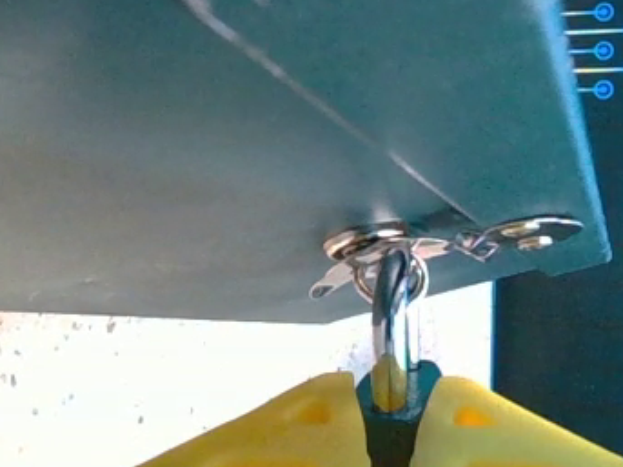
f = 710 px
<question>Compared with the surface at (271, 369), is the surface at (197, 178) farther from the camera? Format: JSON</question>
<answer>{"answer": false}</answer>
<question>Depth of the surface at (420, 387) from the viewer? (Unit: cm) Format: JSON</question>
<answer>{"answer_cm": 8.6}</answer>
<question>Could you check if the surface at (320, 422) is closer to the camera than 20cm? Format: JSON</question>
<answer>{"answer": true}</answer>
<question>Can you measure the surface at (356, 397) to the surface at (37, 162)? (Unit: cm) Format: JSON</question>
<answer>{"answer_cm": 4.5}</answer>
<question>Between the surface at (271, 369) and the surface at (2, 231), what's the distance? (Unit: cm) Format: JSON</question>
<answer>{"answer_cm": 17.1}</answer>
<question>between the surface at (356, 397) and the surface at (37, 162) which is further from camera
Format: JSON</question>
<answer>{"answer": "surface at (356, 397)"}</answer>
